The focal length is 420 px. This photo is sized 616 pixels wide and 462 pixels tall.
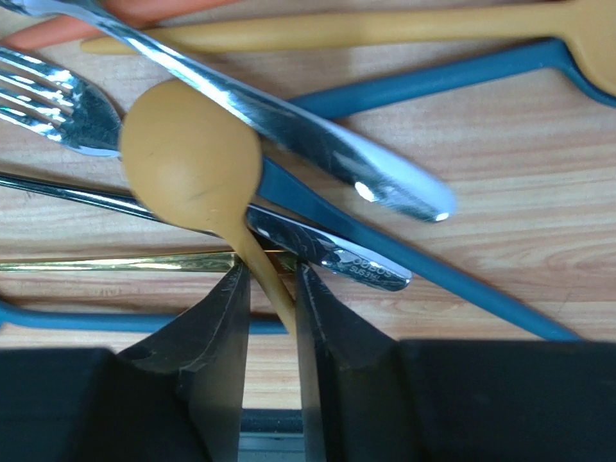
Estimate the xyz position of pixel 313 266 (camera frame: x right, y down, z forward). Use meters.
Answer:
(0.002, 0.013, 0.148)

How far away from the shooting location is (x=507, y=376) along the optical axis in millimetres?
34

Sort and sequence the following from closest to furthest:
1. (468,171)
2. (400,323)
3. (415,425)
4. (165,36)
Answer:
(415,425) → (165,36) → (468,171) → (400,323)

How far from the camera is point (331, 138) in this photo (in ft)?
0.395

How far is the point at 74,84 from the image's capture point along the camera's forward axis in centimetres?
11.9

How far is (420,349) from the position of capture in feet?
0.116

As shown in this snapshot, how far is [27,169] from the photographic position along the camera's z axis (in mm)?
133

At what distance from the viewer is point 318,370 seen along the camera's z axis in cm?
7.2

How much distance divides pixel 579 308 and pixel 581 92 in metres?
0.080

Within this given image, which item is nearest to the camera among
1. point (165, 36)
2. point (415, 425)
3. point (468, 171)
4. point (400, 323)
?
point (415, 425)

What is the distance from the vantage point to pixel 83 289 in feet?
0.506

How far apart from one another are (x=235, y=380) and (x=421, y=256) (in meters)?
0.078

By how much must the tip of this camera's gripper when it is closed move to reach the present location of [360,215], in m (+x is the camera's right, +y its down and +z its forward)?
(0.031, -0.022, -0.007)

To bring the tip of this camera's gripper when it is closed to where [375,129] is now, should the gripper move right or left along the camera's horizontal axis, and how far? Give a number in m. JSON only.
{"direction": "right", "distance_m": 0.034}

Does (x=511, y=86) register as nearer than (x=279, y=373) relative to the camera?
Yes

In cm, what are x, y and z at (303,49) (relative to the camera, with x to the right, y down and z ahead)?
(-0.1, -5.2, 11.9)

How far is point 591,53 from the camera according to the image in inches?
4.46

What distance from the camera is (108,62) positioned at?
0.119m

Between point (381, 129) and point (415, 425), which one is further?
point (381, 129)

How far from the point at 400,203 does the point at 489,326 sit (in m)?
0.068

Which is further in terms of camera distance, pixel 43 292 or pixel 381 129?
pixel 43 292

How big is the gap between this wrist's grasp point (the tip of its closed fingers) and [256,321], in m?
0.023

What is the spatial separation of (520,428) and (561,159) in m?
0.127

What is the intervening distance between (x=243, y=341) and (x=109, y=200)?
67 mm

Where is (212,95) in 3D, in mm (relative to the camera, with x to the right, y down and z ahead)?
(-27, -38, 114)

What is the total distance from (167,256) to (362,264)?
2.76 inches

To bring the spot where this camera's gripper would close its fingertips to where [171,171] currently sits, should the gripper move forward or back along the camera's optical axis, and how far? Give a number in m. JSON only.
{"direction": "back", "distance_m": 0.032}
